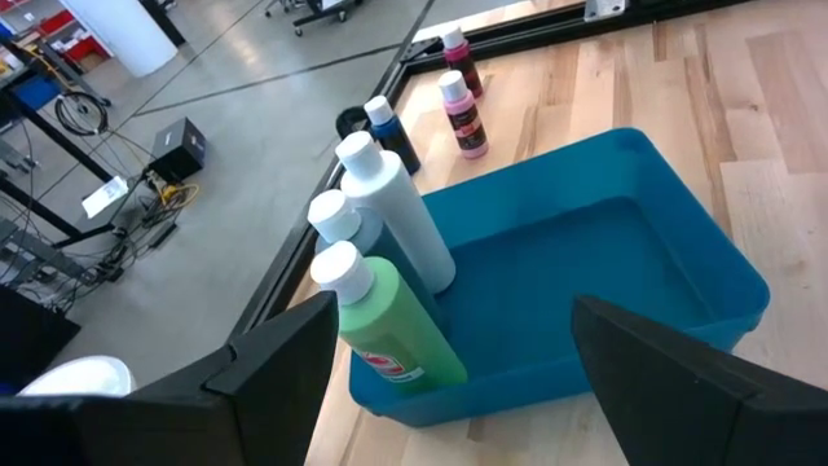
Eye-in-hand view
Prompt: Which direction should the gripper move sideways to give the pink bottle located at (458, 99) a wide berth?
Options: right | left
Response: left

Prompt: Moving the green bottle located at (390, 330) toward the tray located at (582, 221): is that a move to the left or to the right in this view?
Options: right | left
Response: right

Prompt: Which way across the photo must the tray located at (582, 221) be dragged so that it reaches the tall white bottle located at (378, 185)? Answer right or left.
Options: left | right
Response: left

